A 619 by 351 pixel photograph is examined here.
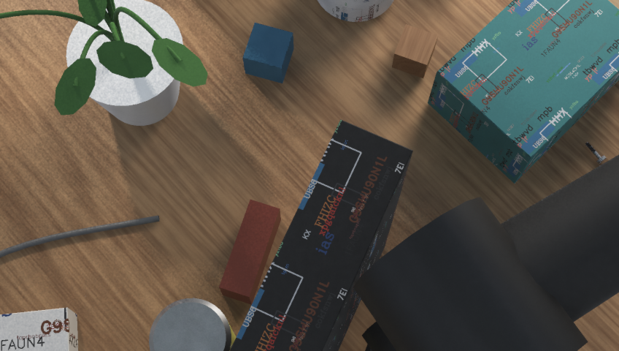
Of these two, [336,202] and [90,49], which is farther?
[90,49]

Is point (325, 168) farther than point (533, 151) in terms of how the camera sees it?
No

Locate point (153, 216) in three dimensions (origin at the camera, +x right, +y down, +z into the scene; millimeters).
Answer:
(-147, 39, 957)

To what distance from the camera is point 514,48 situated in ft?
3.04

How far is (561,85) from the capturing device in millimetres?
915

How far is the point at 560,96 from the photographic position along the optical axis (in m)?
0.91

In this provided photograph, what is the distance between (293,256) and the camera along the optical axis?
66.0 cm

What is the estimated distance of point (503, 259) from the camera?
507mm

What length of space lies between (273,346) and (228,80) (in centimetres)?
41.7

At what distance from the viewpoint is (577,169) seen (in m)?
0.97

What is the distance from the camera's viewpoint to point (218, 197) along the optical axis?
0.97m

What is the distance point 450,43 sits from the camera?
3.326ft

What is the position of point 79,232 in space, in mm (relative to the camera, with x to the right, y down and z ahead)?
(-216, 53, 952)

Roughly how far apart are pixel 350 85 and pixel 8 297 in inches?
15.07

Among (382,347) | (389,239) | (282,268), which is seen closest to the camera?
(282,268)

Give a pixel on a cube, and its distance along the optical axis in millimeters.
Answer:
[268,53], 969 millimeters

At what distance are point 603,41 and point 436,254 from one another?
501 mm

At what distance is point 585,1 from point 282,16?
0.29m
